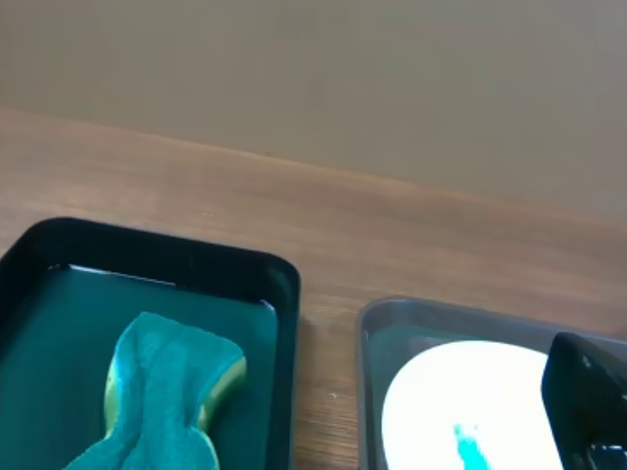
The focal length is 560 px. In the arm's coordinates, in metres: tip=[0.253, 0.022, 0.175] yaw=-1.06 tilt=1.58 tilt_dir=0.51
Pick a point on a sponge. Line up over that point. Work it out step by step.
Sponge: pixel (176, 365)
Spot straight below the gripper: below the image
Error right in the image ≈ -0.024 m
Error up in the image ≈ 0.147 m
Image right, in the arm's axes = (cos(yaw), sin(yaw)) = (cos(-1.06), sin(-1.06)) = (0.489, -0.872)
Image up, in the arm's axes = (-sin(yaw), cos(yaw)) = (0.872, 0.489)
Move = error right * image right + error up * image up = -0.024 * (0.489, -0.872) + 0.147 * (0.872, 0.489) = (0.116, 0.093) m
New position = tip + move = (0.253, 0.022) + (0.116, 0.093) = (0.369, 0.115) m
Distance to move = sqrt(0.116^2 + 0.093^2) = 0.149 m
Lined up before moving (within 0.02 m)? 0.149 >= 0.02, so no
